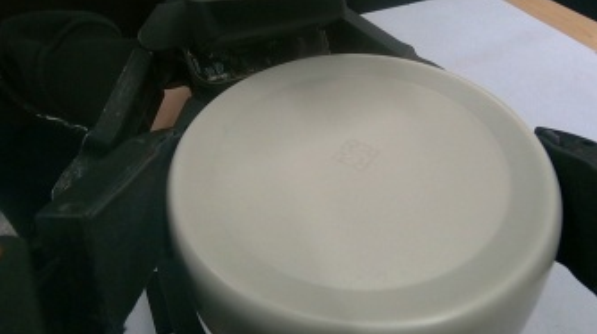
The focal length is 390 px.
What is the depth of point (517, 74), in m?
0.408
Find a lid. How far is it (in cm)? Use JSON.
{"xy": [363, 199], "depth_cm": 7.3}
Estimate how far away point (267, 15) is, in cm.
11.0
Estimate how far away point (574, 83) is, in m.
0.392
